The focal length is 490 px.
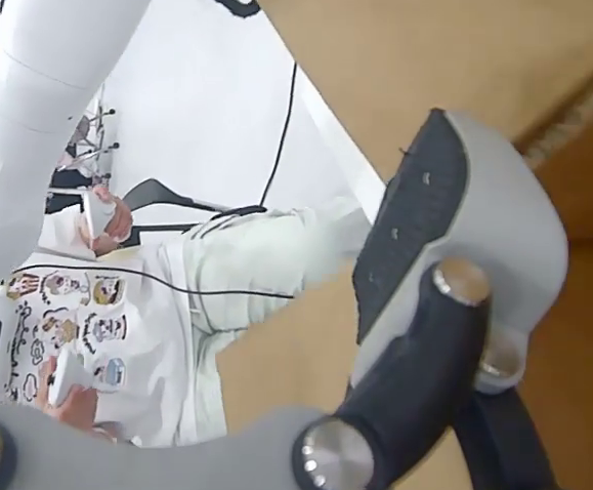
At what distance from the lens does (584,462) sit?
153 millimetres

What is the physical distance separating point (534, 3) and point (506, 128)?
29 millimetres

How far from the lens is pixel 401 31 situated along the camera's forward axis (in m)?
0.141

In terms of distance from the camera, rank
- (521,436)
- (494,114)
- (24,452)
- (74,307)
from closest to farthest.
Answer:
(24,452) < (521,436) < (494,114) < (74,307)

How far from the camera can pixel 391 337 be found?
0.086 metres

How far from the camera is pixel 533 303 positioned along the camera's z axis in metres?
0.091

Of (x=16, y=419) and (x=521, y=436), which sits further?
(x=521, y=436)

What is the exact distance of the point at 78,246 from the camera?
2.786ft

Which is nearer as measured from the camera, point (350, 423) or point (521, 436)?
point (350, 423)

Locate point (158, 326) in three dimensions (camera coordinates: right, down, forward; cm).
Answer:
(-23.4, 13.8, 84.3)

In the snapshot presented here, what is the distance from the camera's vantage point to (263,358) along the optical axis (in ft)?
0.804

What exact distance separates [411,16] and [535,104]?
4.2 centimetres

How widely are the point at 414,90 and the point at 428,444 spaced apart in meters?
0.098

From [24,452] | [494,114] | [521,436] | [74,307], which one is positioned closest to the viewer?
[24,452]

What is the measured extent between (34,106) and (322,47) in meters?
0.202

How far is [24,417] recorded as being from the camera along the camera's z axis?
2.44 inches

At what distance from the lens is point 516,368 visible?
90 mm

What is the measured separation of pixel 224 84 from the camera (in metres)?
2.048

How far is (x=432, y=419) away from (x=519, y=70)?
8.3 centimetres

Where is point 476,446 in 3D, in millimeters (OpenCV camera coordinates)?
(27, 31, 92)

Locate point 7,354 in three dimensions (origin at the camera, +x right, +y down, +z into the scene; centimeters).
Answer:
(-47.1, 19.0, 77.6)
